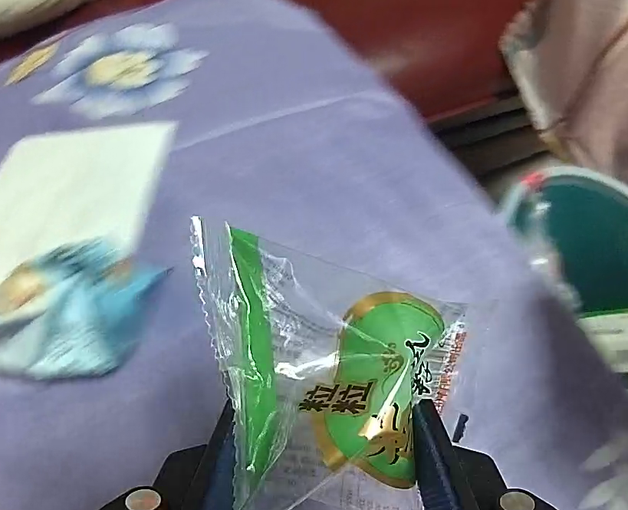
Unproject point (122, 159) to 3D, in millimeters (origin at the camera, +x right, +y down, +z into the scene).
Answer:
(-116, -60, 267)

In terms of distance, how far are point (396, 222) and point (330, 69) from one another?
161 millimetres

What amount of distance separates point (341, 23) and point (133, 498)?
602mm

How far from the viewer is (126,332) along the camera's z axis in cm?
18.9

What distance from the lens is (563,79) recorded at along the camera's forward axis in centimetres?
48.5

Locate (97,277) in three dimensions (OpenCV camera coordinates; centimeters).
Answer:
(-9.0, 0.8, 18.2)

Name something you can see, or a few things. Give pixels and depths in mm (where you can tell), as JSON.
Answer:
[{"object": "white napkin", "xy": [64, 198], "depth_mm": 258}, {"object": "blue wrapper", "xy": [64, 320], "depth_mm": 188}, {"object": "clear green snack wrapper", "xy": [340, 366]}, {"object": "purple flowered tablecloth", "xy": [202, 121], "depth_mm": 307}]

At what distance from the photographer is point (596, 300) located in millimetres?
475

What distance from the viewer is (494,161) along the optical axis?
0.78m

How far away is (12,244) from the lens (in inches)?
9.44

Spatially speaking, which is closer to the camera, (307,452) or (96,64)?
(307,452)

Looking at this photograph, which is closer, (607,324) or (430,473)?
(430,473)

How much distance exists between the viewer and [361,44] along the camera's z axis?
0.54 meters

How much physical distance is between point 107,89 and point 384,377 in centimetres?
32.2

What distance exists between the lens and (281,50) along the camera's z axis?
0.37 m

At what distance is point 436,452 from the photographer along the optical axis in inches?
3.47

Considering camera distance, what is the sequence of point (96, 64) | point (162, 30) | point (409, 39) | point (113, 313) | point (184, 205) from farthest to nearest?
point (409, 39) > point (162, 30) > point (96, 64) > point (184, 205) > point (113, 313)

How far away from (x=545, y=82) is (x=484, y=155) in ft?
0.79
